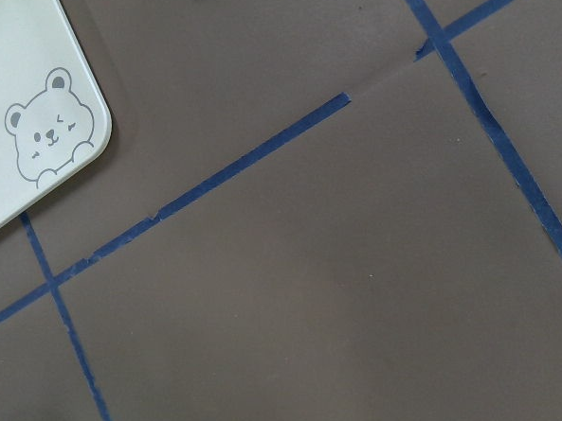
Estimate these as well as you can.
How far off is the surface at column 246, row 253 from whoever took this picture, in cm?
35.2 cm.
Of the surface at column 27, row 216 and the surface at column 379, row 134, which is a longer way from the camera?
The surface at column 27, row 216.
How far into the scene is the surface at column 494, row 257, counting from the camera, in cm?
29.4 cm.
